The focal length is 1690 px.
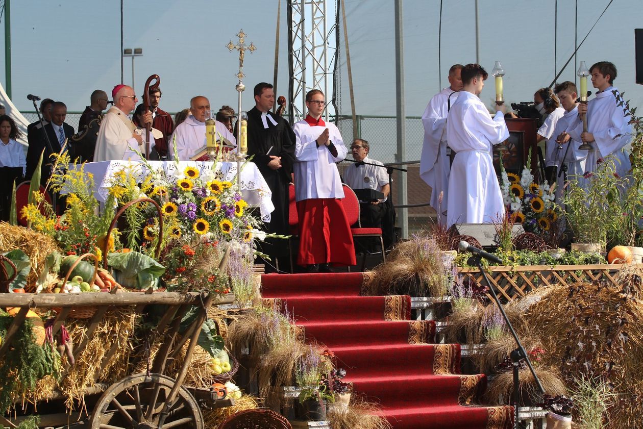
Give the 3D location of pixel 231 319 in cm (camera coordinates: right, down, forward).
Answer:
(-75, 88, 1411)

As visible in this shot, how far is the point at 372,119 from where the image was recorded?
95.2ft

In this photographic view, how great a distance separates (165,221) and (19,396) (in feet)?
14.6

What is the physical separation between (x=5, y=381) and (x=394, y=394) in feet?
17.2

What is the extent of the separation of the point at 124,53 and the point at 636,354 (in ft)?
54.7

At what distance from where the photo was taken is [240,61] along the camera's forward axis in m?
16.3

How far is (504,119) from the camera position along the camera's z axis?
22.3 meters

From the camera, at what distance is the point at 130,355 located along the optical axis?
10.9 metres

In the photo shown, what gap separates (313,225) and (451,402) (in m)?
4.62

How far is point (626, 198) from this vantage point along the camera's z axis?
19.4 metres

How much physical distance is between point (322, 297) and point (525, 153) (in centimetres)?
770

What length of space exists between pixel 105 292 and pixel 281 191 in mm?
9091

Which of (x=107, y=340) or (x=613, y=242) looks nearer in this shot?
(x=107, y=340)

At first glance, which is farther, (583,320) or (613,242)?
(613,242)

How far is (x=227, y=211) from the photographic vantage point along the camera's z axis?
15271mm

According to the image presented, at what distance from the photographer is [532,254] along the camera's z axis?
56.6 feet

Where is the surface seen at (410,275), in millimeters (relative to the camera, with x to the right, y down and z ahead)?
(845, 577, 16078)

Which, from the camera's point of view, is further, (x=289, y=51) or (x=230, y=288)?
(x=289, y=51)

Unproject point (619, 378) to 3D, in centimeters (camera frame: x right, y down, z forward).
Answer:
(255, 141, 1450)

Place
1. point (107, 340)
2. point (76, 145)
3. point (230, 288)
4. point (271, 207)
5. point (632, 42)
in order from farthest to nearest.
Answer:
point (632, 42) > point (76, 145) > point (271, 207) > point (230, 288) > point (107, 340)

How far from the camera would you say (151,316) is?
11003 mm

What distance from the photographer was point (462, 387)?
14.3 m

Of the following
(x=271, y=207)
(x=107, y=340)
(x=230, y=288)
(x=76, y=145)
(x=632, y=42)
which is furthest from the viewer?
(x=632, y=42)
